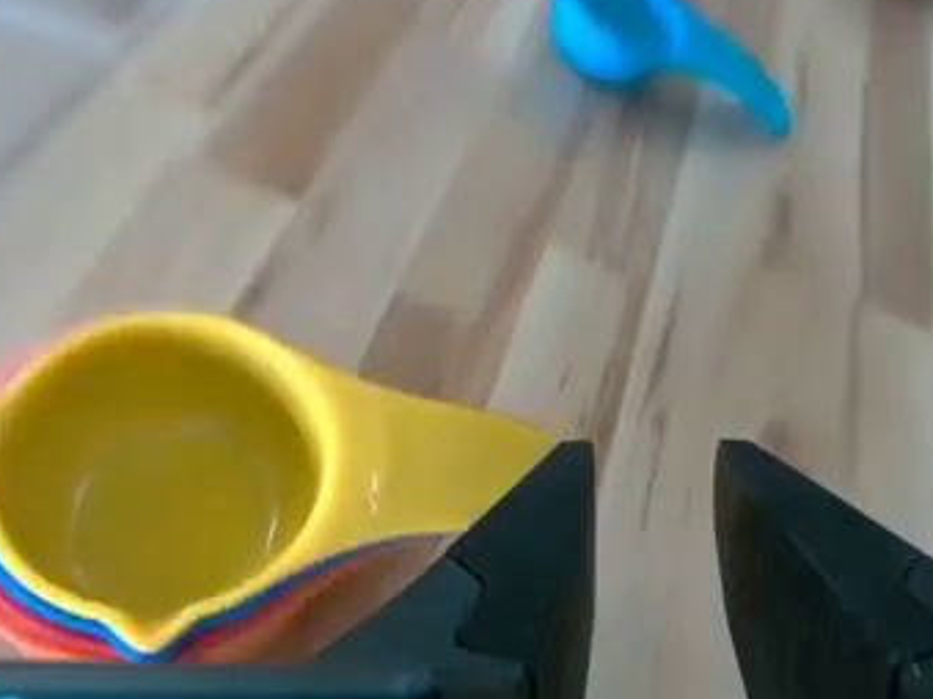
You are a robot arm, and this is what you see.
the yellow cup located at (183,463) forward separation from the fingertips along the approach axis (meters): 0.10
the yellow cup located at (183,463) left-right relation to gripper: left
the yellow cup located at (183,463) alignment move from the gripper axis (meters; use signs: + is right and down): -0.11, 0.05
